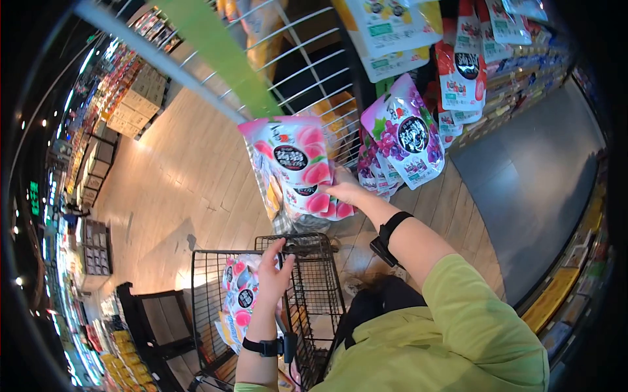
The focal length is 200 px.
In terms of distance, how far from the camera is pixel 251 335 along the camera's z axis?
12.35 inches

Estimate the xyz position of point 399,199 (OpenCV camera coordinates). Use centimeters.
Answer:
(59.4, 0.2, 135.0)

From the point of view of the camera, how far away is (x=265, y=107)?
10.31 inches

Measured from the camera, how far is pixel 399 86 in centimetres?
27.5

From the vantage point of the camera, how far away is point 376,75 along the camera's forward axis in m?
0.206

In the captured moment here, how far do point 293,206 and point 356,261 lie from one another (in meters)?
1.012

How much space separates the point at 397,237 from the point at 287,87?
0.304 m

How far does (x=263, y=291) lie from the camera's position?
36.0 cm

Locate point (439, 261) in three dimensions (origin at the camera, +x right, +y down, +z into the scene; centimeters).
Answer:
(17.9, 9.0, 24.2)

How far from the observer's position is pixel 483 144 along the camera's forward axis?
3.854 feet

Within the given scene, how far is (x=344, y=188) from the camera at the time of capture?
0.418m

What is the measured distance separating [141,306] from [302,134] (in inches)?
83.20

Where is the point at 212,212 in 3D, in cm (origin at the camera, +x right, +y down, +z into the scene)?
(-105.7, 13.9, 185.8)

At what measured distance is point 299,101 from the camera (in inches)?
12.33

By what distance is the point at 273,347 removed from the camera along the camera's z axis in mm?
313

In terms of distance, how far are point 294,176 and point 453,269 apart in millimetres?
327
